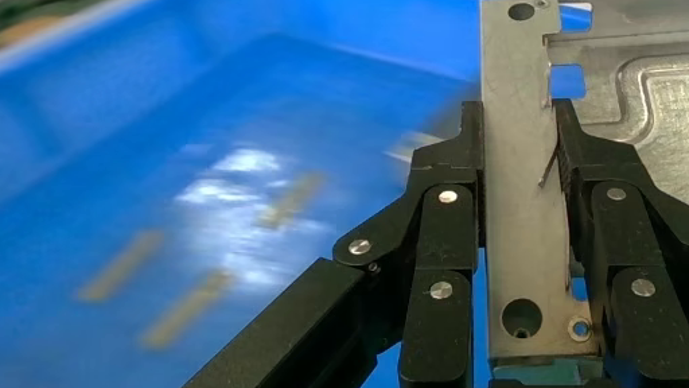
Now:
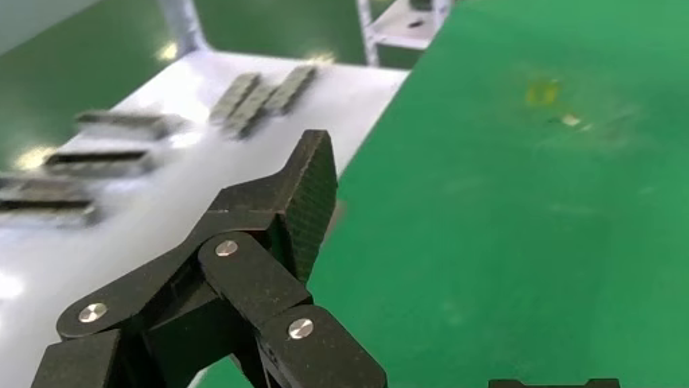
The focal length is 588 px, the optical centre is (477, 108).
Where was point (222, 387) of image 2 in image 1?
out of view
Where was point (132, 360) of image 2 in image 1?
on the gripper
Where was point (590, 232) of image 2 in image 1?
out of view
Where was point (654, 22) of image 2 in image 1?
out of view
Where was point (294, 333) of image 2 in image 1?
on the gripper
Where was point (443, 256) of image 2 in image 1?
out of view
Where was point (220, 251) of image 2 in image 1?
on the gripper
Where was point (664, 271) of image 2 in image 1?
out of view
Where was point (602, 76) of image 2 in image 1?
out of view
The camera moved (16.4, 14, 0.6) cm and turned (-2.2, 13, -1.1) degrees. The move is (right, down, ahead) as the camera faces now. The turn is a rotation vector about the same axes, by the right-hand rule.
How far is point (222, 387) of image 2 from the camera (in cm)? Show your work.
In image 1: out of view, so can't triangulate
Estimated depth: about 36.3 cm
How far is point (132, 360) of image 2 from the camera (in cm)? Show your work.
In image 1: it moves with the camera, so can't triangulate
Estimated depth: about 9.2 cm
